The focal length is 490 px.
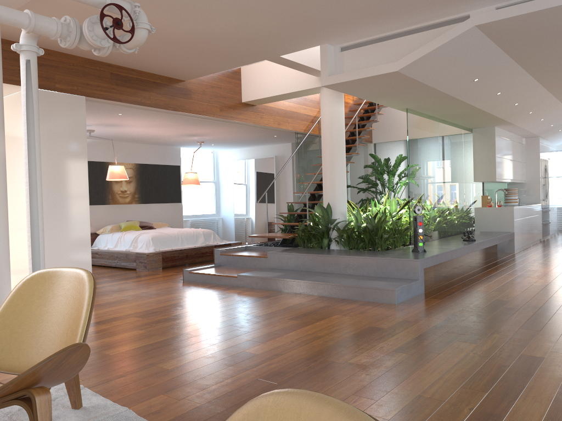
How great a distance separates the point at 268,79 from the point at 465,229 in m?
4.36

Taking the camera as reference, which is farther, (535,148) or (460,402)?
(535,148)

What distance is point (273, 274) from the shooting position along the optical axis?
5.86 meters

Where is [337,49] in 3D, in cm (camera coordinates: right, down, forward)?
(61, -175, 528)

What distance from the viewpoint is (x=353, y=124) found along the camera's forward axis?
9.39m

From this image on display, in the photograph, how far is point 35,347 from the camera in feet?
7.34

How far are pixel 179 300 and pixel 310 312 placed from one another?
61.3 inches

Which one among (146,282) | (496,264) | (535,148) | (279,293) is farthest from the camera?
(535,148)

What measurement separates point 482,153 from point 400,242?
3.45m

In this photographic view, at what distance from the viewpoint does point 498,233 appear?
8.29 metres

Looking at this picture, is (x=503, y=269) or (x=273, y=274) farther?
(x=503, y=269)

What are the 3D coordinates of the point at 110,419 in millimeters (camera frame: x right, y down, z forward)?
(-821, 1006, 2338)

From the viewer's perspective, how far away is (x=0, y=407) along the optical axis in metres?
1.79

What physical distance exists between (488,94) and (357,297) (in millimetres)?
3387

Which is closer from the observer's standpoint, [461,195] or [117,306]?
[117,306]

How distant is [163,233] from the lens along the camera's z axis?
837cm

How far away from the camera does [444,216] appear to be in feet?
25.5

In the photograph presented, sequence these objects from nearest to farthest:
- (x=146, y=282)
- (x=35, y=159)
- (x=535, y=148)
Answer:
(x=35, y=159), (x=146, y=282), (x=535, y=148)

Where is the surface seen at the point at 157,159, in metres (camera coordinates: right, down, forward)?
(-2.70, -1.12, 10.62)

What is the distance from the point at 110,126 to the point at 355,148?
170 inches

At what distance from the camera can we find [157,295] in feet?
18.2

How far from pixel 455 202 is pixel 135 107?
5321 millimetres

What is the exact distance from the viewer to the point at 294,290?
5463 mm
